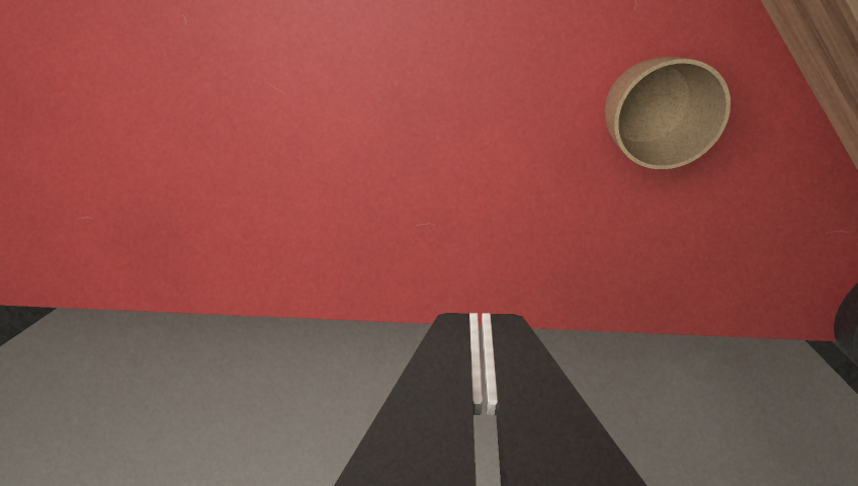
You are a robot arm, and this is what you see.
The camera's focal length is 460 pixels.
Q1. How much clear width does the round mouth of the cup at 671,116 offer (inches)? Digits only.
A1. 1.8

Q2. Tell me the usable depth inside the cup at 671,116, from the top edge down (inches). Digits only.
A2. 1.4

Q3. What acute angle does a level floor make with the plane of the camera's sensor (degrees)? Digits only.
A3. 27

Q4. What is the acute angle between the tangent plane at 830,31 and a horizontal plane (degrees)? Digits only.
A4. 90

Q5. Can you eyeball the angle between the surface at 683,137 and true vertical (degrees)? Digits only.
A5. 7

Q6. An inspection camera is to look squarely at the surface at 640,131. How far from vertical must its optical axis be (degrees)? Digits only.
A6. 0

